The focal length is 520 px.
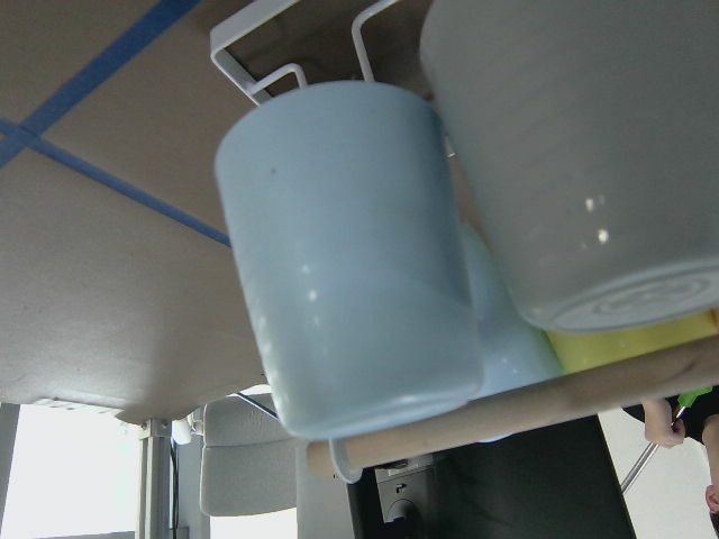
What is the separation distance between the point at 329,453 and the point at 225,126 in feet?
0.565

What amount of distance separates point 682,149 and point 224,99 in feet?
0.689

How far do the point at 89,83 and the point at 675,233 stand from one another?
24.0cm

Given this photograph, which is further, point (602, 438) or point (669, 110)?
point (602, 438)

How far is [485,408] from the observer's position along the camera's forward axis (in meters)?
0.169

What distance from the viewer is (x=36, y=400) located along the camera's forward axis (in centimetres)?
58.5

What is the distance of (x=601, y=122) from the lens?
10.1 cm

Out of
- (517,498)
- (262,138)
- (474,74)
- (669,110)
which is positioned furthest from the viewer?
(517,498)

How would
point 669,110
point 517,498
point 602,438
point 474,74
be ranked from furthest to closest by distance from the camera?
point 517,498
point 602,438
point 474,74
point 669,110

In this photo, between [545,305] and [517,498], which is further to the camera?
[517,498]

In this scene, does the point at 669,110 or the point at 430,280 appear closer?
the point at 669,110

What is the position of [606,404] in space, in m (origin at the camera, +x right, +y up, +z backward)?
(0.074, -0.041, -0.156)

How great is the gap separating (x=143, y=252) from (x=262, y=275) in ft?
0.803

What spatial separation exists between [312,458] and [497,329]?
0.090m

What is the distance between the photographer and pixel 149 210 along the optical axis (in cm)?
31.9

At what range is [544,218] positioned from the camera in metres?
0.108

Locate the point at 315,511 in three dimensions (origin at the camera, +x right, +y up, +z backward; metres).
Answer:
(-0.065, -0.345, -0.735)

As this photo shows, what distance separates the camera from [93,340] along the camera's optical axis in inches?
18.49

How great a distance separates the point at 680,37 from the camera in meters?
0.098

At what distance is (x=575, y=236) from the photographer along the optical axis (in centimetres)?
10.3

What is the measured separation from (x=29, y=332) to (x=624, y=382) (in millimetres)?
457

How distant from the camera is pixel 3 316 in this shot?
40.6 cm

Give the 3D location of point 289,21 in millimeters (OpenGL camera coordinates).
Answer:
(-30, 105, -221)
